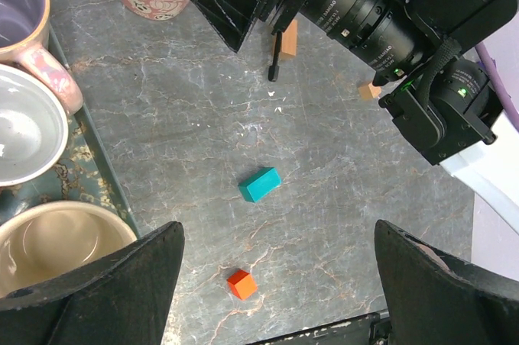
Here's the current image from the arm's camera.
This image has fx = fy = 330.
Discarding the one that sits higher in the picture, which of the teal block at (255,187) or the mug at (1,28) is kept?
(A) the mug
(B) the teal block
B
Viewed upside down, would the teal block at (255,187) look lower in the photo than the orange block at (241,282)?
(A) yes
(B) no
A
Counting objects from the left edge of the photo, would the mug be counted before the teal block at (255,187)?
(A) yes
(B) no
A
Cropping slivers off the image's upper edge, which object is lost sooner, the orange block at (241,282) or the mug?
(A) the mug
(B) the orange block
A
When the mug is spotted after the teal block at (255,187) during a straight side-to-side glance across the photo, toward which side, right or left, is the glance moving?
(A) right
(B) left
B
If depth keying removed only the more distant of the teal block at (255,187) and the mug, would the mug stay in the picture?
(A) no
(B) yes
B
